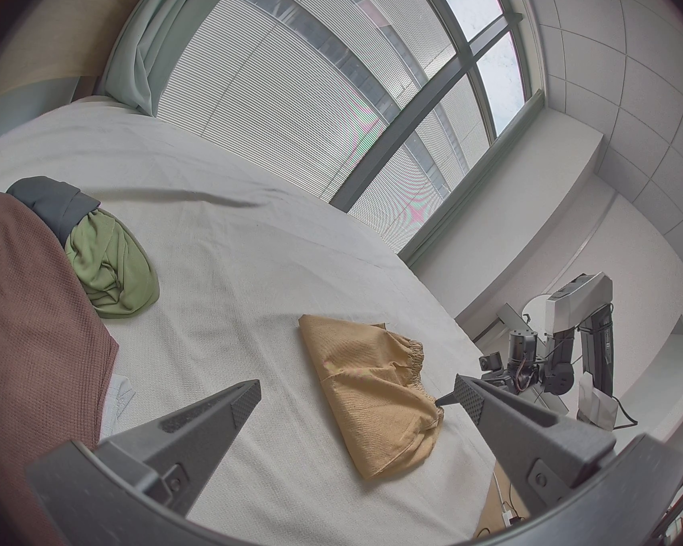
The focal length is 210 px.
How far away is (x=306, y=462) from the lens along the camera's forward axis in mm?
165

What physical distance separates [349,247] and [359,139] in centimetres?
90.3

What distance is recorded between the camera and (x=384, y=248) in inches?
53.66

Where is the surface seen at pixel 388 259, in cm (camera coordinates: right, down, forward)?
(26.5, -7.6, 115.2)

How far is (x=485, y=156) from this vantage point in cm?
164.1

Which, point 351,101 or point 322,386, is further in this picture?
point 351,101

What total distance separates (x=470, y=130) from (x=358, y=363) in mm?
2258

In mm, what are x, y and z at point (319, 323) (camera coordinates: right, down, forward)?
(-33, 76, 303)

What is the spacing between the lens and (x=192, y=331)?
0.663ft

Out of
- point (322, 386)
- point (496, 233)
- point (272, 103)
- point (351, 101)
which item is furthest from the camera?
point (496, 233)

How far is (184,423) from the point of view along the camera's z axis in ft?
0.15

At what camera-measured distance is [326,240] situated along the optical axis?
71.0 cm

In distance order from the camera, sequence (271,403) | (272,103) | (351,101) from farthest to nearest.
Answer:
(351,101) > (272,103) > (271,403)

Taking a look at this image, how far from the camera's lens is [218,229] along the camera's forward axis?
36.5 cm

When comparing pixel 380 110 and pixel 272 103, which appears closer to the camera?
pixel 272 103

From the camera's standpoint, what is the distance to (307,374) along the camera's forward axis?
10.25 inches

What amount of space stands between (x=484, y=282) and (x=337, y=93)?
6.415 feet

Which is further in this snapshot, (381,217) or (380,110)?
(381,217)

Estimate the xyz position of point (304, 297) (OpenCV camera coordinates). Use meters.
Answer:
(-0.070, 0.045, 0.387)

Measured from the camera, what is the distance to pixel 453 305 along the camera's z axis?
74.43 inches

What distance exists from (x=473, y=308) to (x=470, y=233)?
2.686 feet

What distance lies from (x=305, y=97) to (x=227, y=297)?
1.18m

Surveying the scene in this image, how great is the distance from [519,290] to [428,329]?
2.22 meters
